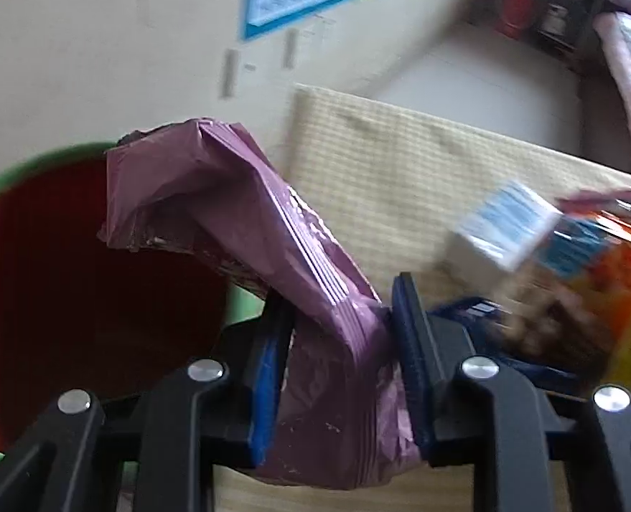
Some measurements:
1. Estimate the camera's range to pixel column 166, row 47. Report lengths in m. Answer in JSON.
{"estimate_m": 0.491}
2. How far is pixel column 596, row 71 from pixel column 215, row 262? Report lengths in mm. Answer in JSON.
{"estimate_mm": 2307}
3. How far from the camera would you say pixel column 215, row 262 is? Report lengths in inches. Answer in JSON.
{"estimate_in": 4.6}
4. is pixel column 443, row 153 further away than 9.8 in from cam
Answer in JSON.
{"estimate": true}
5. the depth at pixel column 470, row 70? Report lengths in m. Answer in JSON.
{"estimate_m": 1.644}
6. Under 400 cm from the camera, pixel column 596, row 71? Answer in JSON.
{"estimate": true}
